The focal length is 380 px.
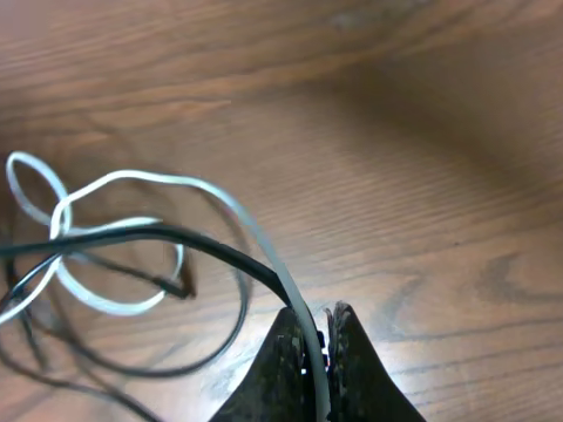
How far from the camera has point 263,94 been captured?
1.051 feet

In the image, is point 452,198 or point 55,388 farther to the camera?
point 55,388

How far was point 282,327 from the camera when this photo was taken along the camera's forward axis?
0.269 ft

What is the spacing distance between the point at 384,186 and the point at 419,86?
0.089 meters

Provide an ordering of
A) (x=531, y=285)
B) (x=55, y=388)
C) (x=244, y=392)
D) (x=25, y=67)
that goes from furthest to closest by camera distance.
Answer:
(x=25, y=67) > (x=55, y=388) > (x=531, y=285) > (x=244, y=392)

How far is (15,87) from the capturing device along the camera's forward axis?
1.129 ft

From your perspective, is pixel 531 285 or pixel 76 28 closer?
pixel 531 285

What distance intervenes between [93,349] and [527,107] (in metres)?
0.408

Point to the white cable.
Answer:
[161,175]

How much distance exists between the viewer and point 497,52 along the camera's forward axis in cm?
30.1

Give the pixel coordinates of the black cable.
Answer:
(114, 233)

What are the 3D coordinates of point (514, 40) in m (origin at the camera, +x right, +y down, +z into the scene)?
(0.194, -0.142, 0.300)

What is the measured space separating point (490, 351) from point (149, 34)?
0.386 m

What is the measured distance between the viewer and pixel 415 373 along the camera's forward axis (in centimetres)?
29.3

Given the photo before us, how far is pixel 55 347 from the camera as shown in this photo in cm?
32.6

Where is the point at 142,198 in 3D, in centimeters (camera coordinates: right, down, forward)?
(-11.5, -1.0, 32.6)

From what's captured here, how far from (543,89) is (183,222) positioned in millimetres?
316

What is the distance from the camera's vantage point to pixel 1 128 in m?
0.343

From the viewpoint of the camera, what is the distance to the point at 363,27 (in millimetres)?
315
